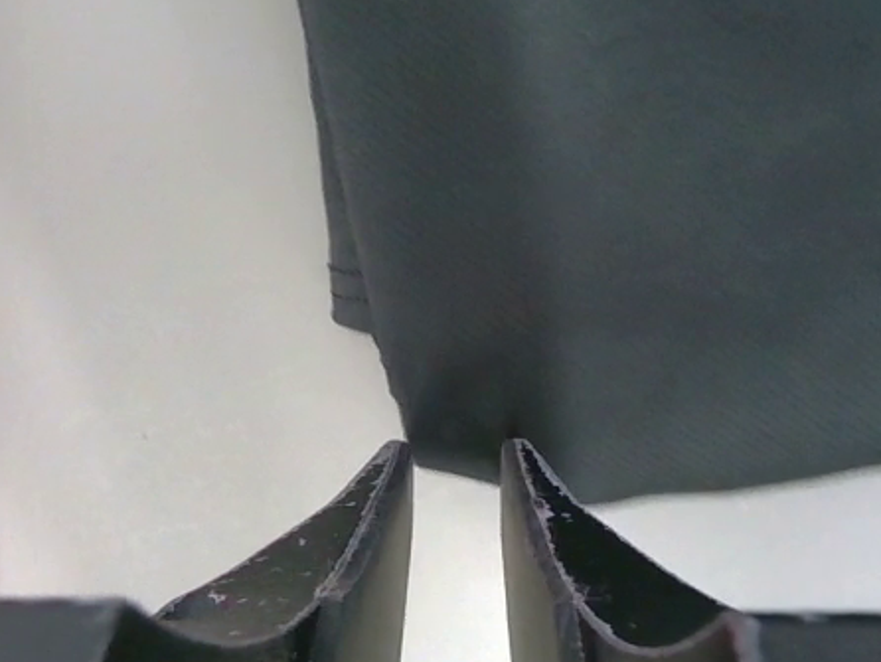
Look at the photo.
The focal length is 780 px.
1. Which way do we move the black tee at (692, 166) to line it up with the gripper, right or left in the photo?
left
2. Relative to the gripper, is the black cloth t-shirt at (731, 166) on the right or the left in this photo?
right
